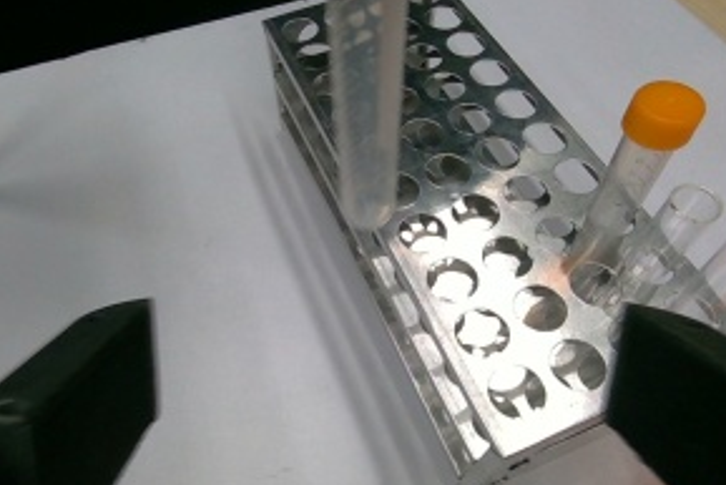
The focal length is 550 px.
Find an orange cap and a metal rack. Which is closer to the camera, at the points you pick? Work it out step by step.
Orange cap: at (664, 114), depth ~ 16.6 cm
Metal rack: at (501, 340), depth ~ 19.0 cm
Comparison: 16.6 < 19.0
Closer: orange cap
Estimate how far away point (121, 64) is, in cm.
38.4
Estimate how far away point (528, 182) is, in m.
0.223
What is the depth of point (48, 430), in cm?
6.4
